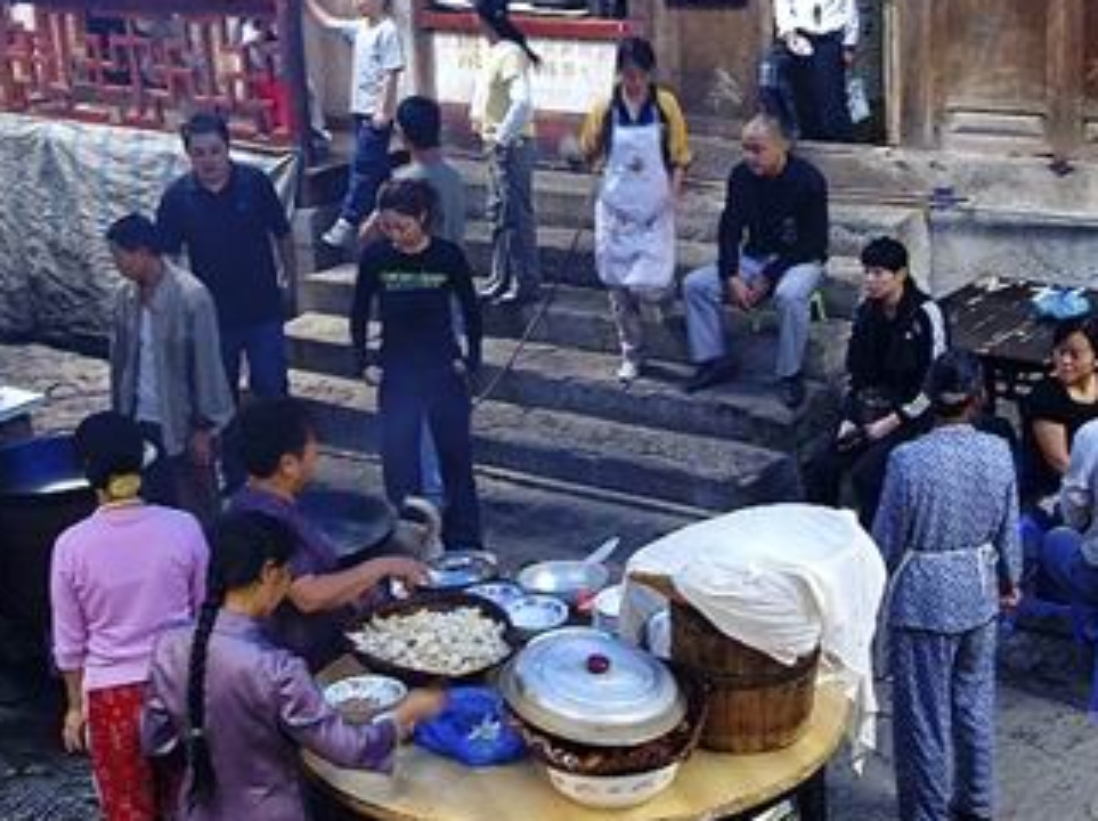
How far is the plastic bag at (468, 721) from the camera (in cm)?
633.6
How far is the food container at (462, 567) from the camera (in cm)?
767.2
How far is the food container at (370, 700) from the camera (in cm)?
655.5
